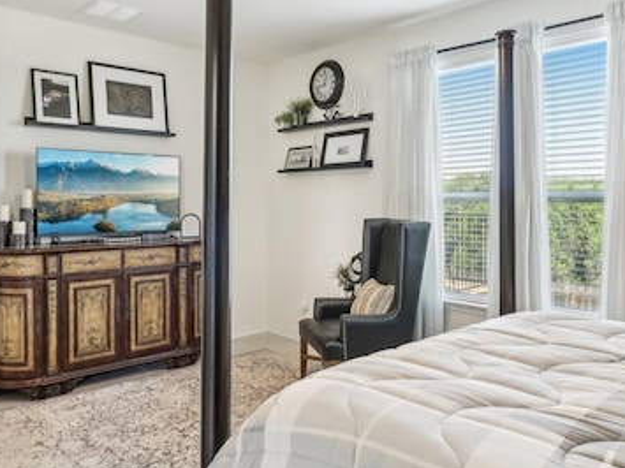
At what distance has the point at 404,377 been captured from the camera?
5.15ft

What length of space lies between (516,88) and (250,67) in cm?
289

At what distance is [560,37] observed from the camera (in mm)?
3157

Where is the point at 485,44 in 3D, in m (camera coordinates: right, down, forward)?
(1.21, -1.32, 3.54)

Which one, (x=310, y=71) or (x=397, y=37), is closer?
(x=397, y=37)

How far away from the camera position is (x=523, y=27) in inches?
129

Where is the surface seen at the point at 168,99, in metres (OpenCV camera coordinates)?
(-1.28, -1.22, 4.74)

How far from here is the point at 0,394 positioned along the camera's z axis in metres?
3.78

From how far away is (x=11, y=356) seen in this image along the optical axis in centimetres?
367

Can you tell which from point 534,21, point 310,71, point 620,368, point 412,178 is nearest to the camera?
point 620,368

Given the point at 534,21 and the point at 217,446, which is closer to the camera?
the point at 217,446

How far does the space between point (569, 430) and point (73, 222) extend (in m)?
3.83

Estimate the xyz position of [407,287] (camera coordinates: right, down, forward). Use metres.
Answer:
(0.63, 0.35, 3.47)

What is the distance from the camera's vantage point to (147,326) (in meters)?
4.18

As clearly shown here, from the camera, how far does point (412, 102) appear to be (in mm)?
3918

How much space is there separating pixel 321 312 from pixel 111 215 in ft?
6.09

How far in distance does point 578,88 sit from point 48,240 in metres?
3.83

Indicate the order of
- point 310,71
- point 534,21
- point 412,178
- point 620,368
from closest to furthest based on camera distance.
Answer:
point 620,368
point 534,21
point 412,178
point 310,71

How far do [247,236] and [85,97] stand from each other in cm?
197

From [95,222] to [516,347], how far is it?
3.41m

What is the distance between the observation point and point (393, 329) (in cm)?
342

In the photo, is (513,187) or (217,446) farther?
(513,187)

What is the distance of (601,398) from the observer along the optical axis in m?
1.36
